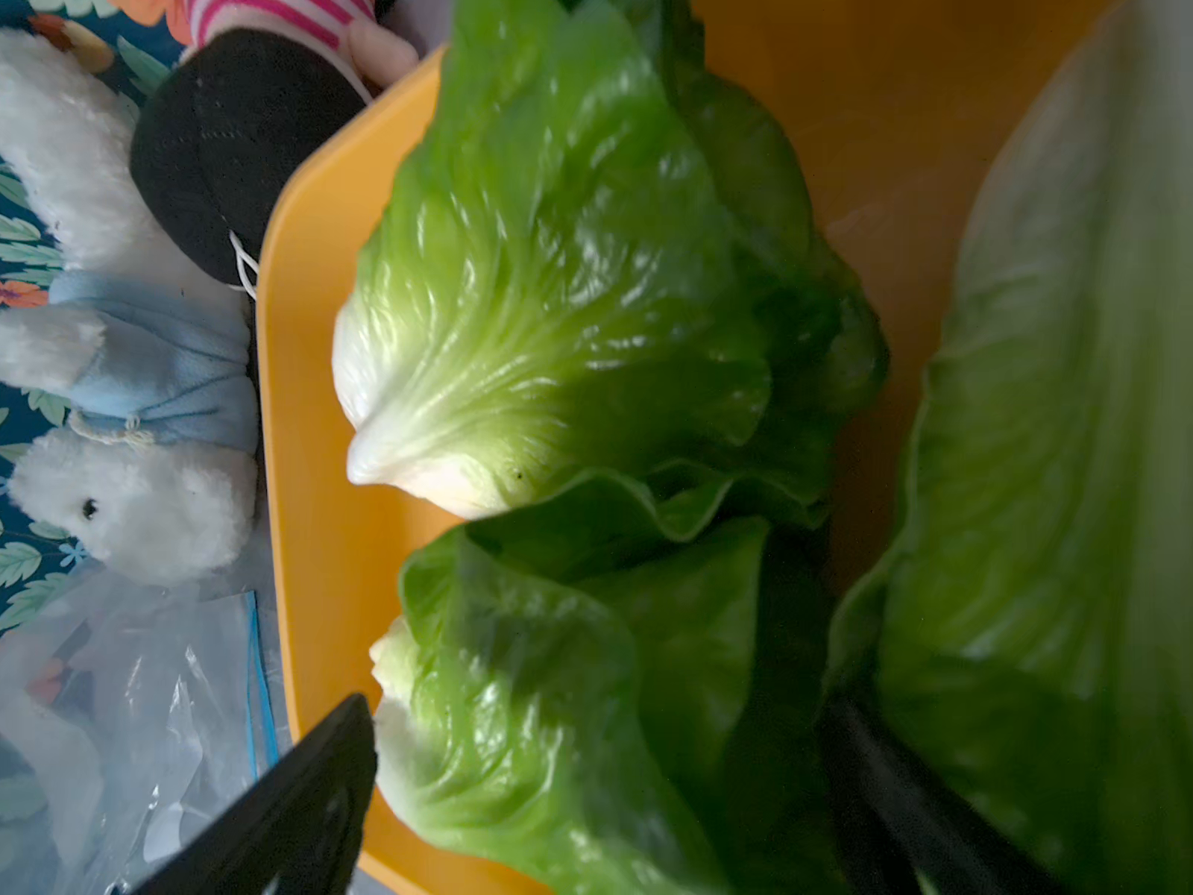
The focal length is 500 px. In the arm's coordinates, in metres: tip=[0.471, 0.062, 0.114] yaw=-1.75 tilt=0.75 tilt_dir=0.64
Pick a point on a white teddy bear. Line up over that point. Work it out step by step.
White teddy bear: at (145, 476)
Going straight down, the gripper lands at: (586, 722)
Error right in the image ≈ -0.329 m
Error up in the image ≈ 0.031 m
Image right, in the arm's axes = (cos(yaw), sin(yaw)) = (cos(-1.75), sin(-1.75)) = (-0.178, -0.984)
Image up, in the arm's axes = (-sin(yaw), cos(yaw)) = (0.984, -0.178)
Move = error right · image right + error up · image up = -0.329 · (-0.178, -0.984) + 0.031 · (0.984, -0.178) = (0.089, 0.318) m
New position = tip + move = (0.471, 0.062) + (0.089, 0.318) = (0.560, 0.380) m
Length of the move = √(0.089² + 0.318²) = 0.330 m
Lined up before moving (within 0.02 m)? 0.330 ≥ 0.02, so no
